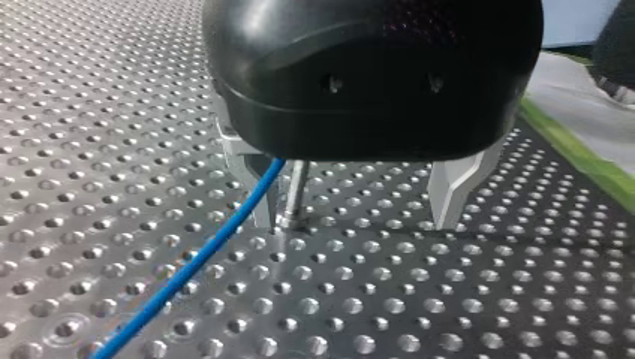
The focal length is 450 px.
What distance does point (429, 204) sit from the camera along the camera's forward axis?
0.284m

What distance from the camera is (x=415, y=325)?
0.652ft

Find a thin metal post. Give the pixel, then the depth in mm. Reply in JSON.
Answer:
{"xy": [295, 192], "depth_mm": 228}

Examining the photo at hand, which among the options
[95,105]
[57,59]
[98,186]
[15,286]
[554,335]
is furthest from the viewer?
[57,59]

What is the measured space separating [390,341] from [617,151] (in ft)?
1.217

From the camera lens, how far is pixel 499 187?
321 mm

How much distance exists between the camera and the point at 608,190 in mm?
354

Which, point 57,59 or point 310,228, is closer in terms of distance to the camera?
point 310,228

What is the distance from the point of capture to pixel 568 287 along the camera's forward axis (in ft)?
0.795

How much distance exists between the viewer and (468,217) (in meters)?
0.282

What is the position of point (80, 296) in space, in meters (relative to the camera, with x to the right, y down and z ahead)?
(-0.093, 0.040, 0.176)

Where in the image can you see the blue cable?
(202, 259)

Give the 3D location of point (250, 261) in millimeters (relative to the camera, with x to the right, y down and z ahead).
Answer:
(-33, 31, 211)

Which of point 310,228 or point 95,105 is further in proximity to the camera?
point 95,105

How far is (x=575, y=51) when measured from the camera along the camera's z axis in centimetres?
85.9

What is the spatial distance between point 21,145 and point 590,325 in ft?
1.017

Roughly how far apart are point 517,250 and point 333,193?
0.110 m

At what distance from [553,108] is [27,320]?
0.523 meters

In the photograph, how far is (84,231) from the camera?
0.674 ft
